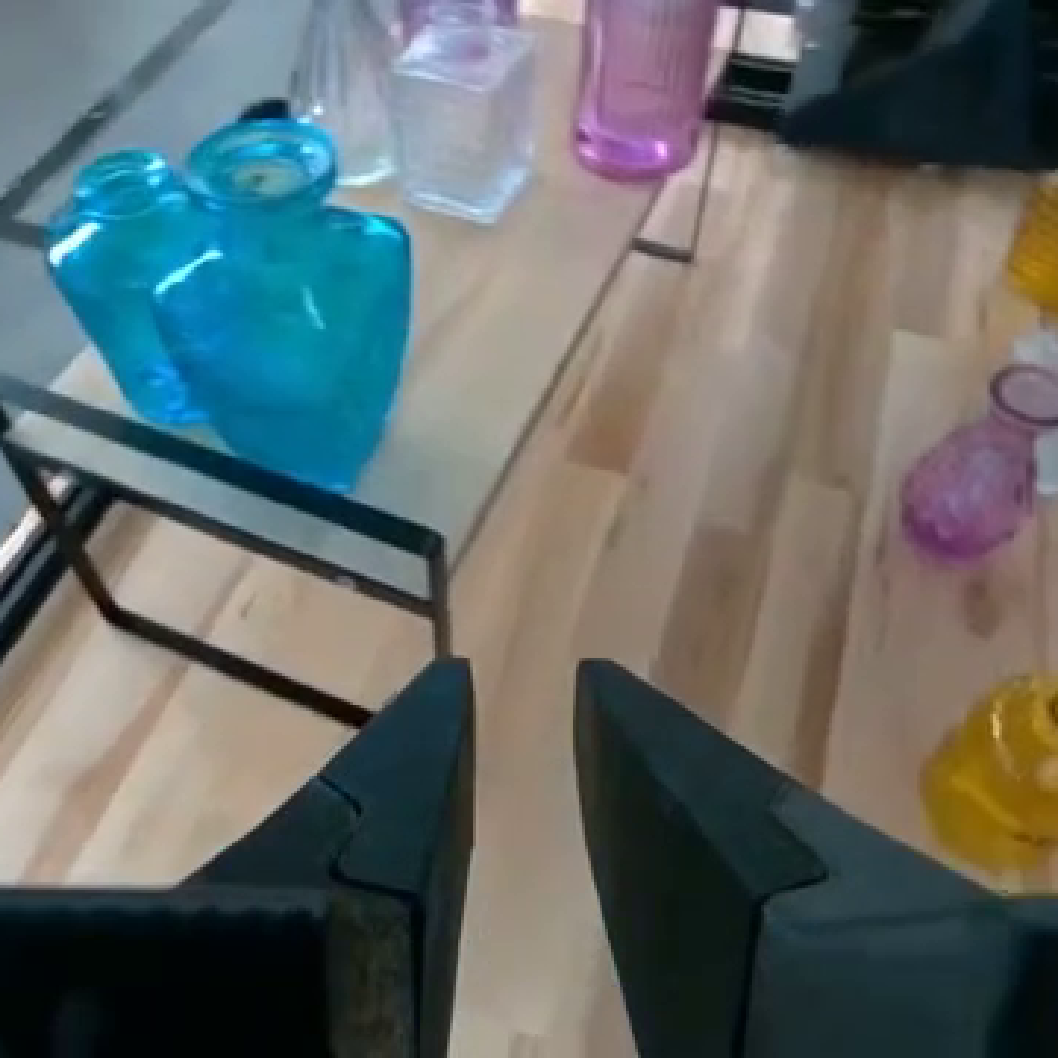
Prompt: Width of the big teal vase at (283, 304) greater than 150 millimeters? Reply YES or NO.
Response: NO

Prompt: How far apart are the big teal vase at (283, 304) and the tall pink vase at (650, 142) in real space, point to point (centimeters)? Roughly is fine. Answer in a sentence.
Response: Measured point to point, the big teal vase at (283, 304) and the tall pink vase at (650, 142) are 26 centimeters apart.

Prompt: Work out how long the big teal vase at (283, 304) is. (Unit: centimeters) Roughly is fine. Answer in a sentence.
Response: The longest visible dimension of the big teal vase at (283, 304) is 11 centimeters.

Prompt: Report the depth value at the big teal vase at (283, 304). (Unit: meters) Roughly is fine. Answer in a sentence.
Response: From where the picture was taken, the big teal vase at (283, 304) is about 0.29 meters away.

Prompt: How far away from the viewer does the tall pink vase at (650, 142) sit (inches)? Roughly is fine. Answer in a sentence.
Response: The camera is separated from the tall pink vase at (650, 142) by 18 inches.

